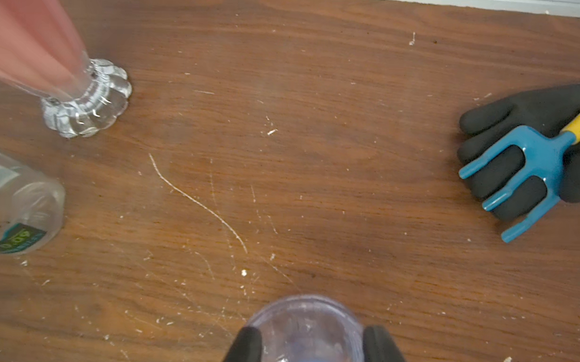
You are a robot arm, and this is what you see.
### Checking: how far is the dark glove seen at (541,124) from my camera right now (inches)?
approximately 12.0 inches

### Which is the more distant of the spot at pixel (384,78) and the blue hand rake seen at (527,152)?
the spot at pixel (384,78)

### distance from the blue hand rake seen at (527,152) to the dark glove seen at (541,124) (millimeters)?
approximately 47 millimeters

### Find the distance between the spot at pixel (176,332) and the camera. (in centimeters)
approximately 27.8 centimeters

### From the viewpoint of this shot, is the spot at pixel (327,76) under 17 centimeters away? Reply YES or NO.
NO

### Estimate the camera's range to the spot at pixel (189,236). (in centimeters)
approximately 30.7 centimeters

